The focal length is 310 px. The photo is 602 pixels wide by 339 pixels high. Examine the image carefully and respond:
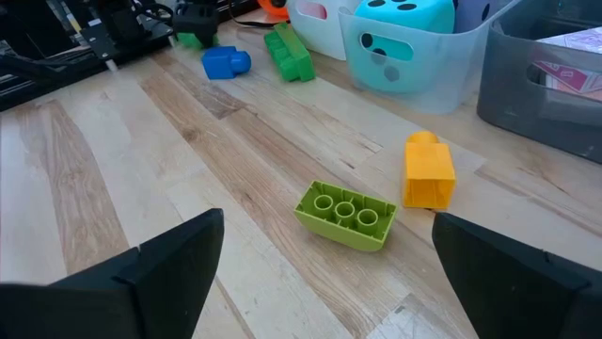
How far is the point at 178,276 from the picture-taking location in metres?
0.08

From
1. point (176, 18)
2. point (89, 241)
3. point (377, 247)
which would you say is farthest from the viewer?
point (176, 18)

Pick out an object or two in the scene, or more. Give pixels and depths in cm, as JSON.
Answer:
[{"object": "lime green brick", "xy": [345, 216], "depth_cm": 20.2}, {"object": "yellow brick", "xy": [428, 169], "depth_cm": 20.9}]

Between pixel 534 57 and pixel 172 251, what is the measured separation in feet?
0.85

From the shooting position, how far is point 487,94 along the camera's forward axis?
0.854 feet

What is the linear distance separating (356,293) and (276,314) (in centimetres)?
5.1

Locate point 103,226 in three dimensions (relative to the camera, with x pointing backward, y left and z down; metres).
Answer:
(-0.260, 0.169, 0.046)

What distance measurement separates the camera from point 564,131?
23.1 centimetres

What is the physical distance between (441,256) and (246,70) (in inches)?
14.55

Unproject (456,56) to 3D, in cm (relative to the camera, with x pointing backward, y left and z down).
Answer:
(-24.8, -12.5, -9.4)

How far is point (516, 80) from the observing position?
0.23 metres

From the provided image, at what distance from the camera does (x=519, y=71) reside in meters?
0.23

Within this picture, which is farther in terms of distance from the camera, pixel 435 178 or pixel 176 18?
pixel 176 18

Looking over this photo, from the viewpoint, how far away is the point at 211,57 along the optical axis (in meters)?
0.40

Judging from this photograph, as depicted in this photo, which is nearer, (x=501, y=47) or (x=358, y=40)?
(x=501, y=47)

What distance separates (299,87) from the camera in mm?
372

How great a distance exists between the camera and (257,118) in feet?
1.11

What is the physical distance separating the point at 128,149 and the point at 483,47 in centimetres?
35.9
